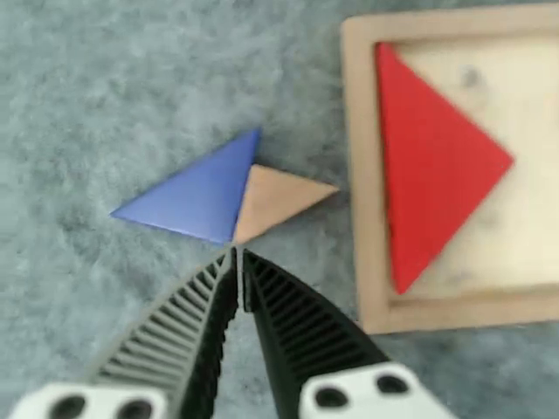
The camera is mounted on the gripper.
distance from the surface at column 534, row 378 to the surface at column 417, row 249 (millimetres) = 76
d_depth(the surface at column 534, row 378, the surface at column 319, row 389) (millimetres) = 83
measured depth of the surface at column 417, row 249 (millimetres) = 139
